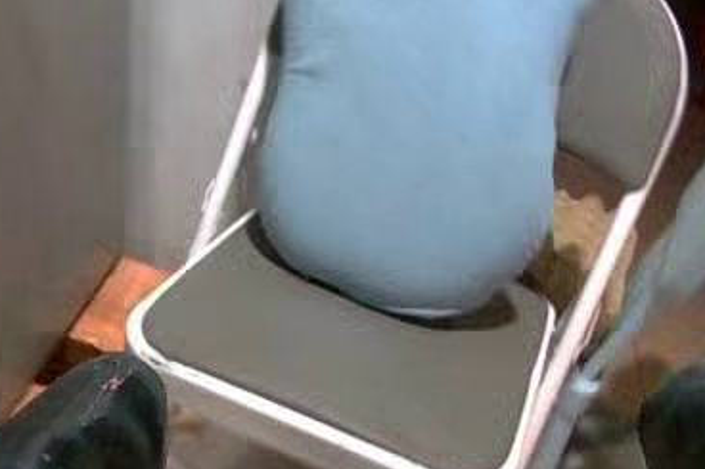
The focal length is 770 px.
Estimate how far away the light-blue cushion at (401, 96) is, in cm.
75.9
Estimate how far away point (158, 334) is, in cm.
72.0
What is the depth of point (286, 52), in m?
0.779
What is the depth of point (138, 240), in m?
1.147
